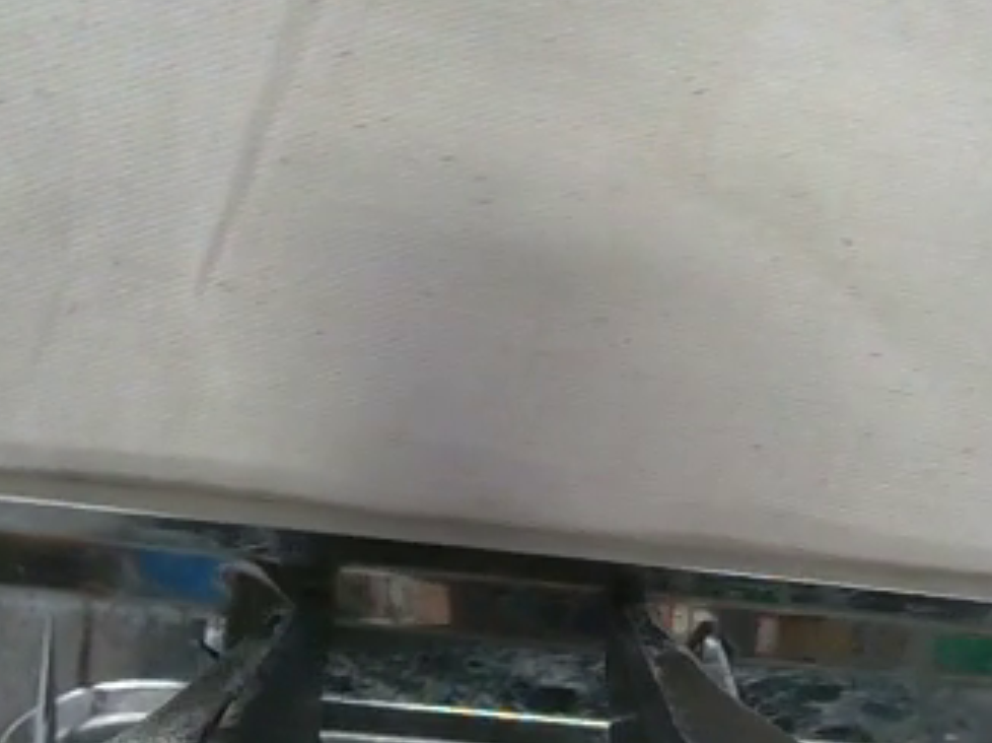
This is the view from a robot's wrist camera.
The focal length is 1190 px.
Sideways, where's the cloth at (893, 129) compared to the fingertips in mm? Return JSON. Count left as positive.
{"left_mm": -46}

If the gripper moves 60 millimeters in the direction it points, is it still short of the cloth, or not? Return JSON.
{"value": false}

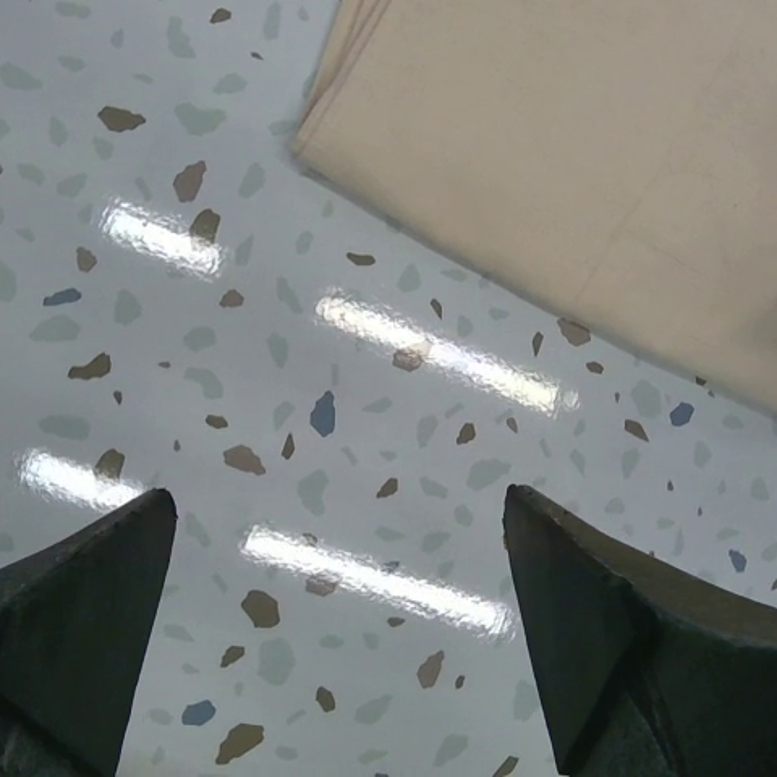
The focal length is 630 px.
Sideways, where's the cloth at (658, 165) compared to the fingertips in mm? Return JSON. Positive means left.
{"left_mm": -152}

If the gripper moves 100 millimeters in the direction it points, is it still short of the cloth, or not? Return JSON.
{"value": true}

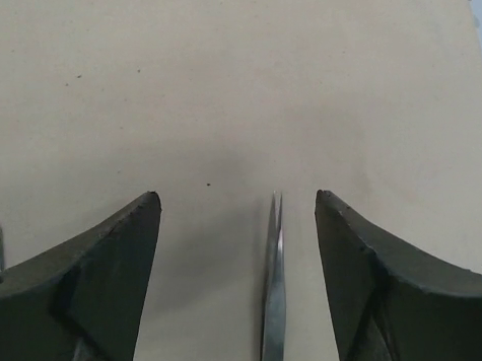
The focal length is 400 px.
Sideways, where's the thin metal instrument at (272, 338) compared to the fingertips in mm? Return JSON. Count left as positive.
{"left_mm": -14}

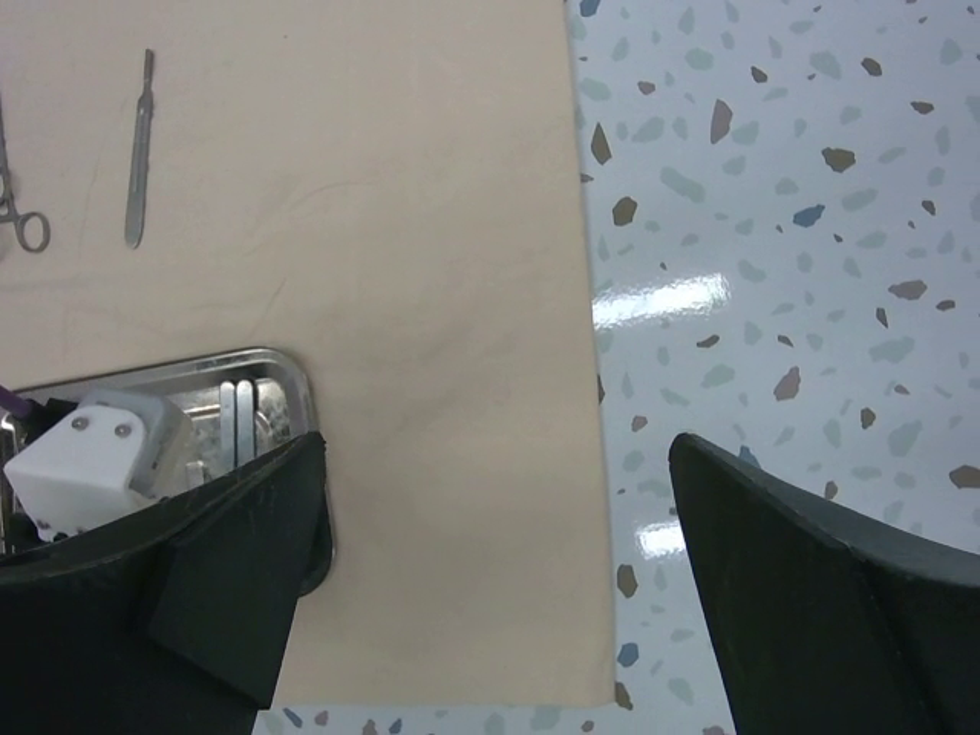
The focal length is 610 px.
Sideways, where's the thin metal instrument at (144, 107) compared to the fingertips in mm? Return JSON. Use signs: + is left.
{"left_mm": 246}

